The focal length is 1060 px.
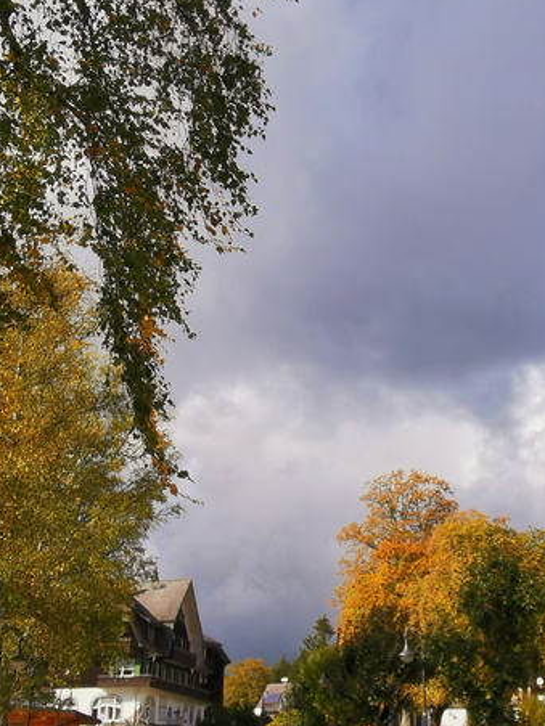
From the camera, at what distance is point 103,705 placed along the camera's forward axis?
75.6 m

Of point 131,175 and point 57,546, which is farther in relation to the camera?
point 57,546

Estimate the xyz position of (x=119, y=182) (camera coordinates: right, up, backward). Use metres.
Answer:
(-1.41, 1.70, -10.07)

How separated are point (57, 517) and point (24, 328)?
16.5 m

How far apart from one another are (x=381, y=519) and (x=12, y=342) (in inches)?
1290

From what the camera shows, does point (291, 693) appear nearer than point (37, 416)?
No

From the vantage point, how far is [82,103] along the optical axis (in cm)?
1022

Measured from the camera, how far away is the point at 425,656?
106 ft

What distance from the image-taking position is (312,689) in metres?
43.1

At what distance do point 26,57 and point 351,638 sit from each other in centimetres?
3331

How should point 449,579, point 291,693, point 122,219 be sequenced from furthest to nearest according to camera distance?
point 291,693 → point 449,579 → point 122,219

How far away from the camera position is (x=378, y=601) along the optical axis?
162 ft

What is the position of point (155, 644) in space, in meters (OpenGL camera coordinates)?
(-8.28, -20.38, -79.68)

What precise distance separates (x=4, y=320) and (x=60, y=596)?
736 inches

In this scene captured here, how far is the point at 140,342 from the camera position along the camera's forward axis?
10379 mm

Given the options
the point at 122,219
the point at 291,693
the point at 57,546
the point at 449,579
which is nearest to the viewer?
the point at 122,219

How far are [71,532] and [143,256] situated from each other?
59.2 feet

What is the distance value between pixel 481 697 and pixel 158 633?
58.1 meters

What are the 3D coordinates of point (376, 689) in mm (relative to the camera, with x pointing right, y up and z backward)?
(3917, -11986, -39495)

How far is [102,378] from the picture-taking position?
30.3 meters

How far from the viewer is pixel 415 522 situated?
2138 inches

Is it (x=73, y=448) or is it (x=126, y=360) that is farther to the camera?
(x=73, y=448)

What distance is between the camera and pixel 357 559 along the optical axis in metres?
54.0
